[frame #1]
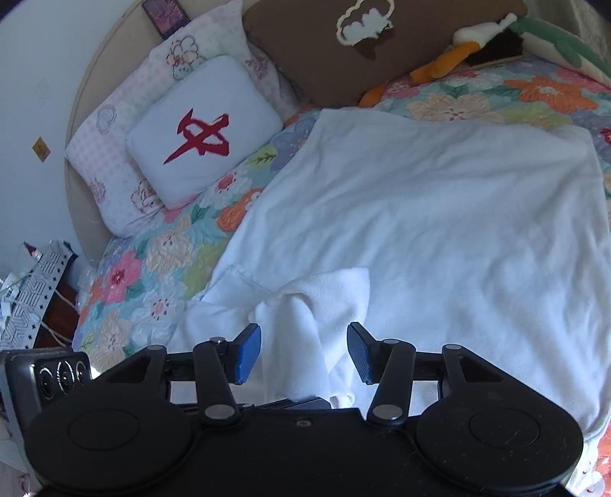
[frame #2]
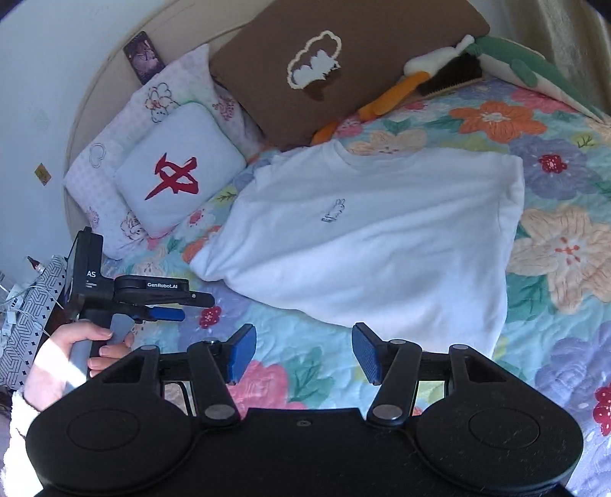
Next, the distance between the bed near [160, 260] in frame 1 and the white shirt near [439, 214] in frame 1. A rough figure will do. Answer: About 491 millimeters, straight-line.
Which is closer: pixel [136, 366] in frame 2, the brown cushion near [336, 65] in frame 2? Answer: It looks like pixel [136, 366] in frame 2 is nearer.
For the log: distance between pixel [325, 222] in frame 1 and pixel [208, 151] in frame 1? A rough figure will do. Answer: It's about 350 millimeters.
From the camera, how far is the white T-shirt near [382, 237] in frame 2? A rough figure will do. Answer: Approximately 322 millimeters.
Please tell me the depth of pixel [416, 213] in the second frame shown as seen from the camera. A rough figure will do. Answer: Around 317 millimeters.
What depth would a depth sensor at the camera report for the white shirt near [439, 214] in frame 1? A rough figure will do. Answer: About 275 millimeters from the camera.
